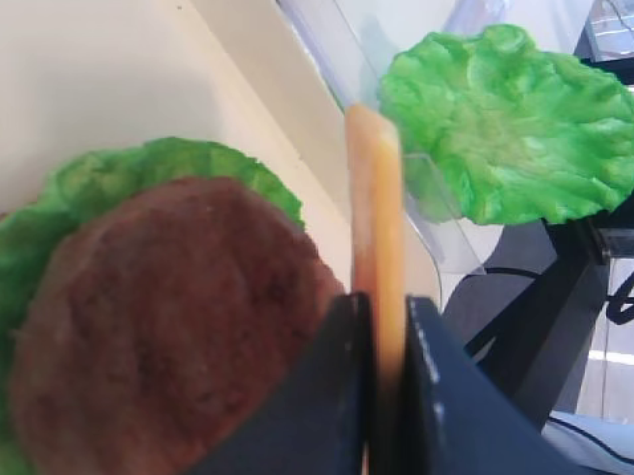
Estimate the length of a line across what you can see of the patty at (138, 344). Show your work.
True span: about 8.0 cm
Edges: (17, 436), (295, 227)
Span in the image = sqrt((295 - 17)^2 + (436 - 227)^2) = 348 px
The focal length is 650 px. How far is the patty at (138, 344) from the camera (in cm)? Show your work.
Depth = focal length * true span / span in the image = 650 * 8.0 / 348 = 14.9 cm
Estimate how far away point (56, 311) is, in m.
0.133
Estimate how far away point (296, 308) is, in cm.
18.4
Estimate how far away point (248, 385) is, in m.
0.170
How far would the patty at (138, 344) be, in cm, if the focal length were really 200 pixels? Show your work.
Depth = focal length * true span / span in the image = 200 * 8.0 / 348 = 4.6 cm
